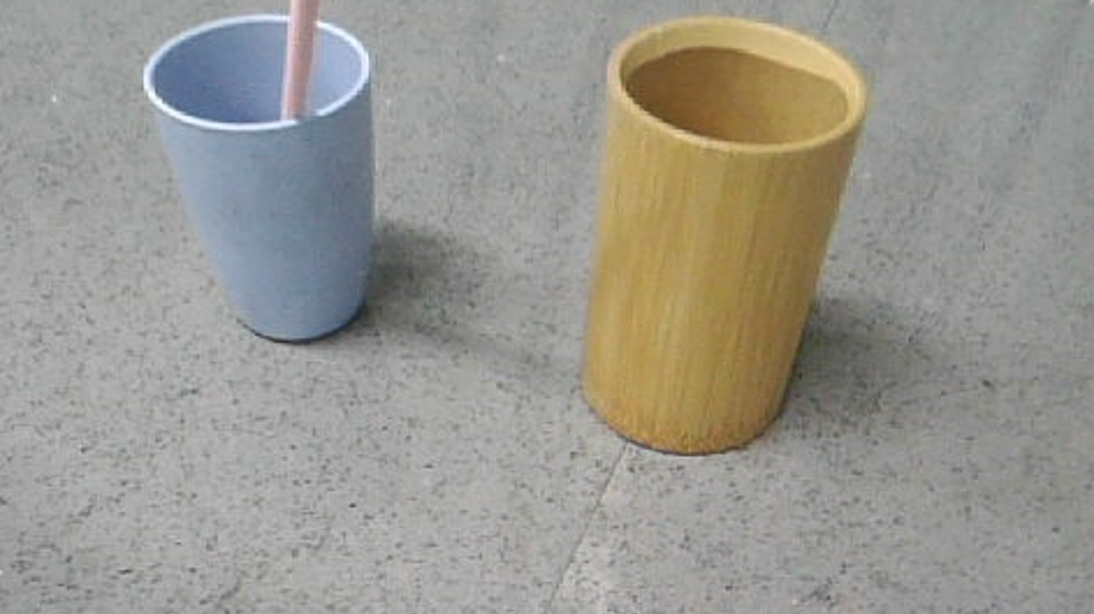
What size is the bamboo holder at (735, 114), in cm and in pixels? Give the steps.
True span ≈ 15.0 cm
Edge pixels: (638, 440), (755, 21)
Span in the image = √((755 - 638)² + (440 - 21)²) = 435 px
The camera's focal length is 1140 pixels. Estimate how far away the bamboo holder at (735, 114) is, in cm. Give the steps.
Depth = focal length · true span / span in the image = 1140 · 15.0 / 435 = 39.3 cm
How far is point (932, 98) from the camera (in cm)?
60.9
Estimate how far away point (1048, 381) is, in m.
0.463
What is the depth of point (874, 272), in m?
0.508
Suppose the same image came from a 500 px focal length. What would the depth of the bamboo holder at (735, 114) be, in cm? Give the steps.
Depth = focal length · true span / span in the image = 500 · 15.0 / 435 = 17.2 cm
